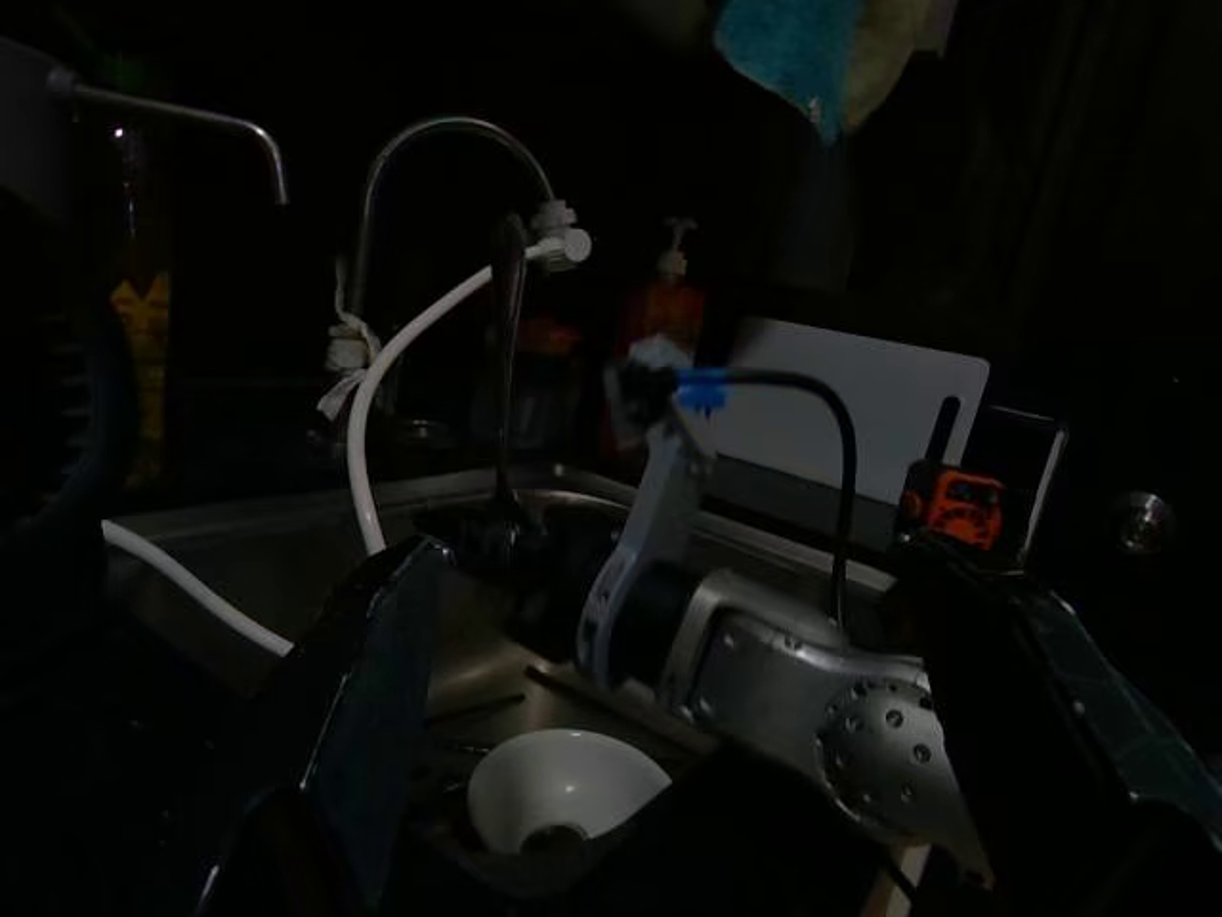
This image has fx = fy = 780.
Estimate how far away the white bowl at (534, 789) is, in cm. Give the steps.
True size ~ 14.5 cm
Opposite edges: (469, 803), (654, 766)
Apparent size = sqrt((654 - 469)**2 + (803 - 766)**2) = 189 px
Distance = focal length * true size / apparent size = 780 * 14.5 / 189 = 59.8 cm
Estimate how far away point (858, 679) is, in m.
0.25
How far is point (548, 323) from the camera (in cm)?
81.0
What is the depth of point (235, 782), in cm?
6.4
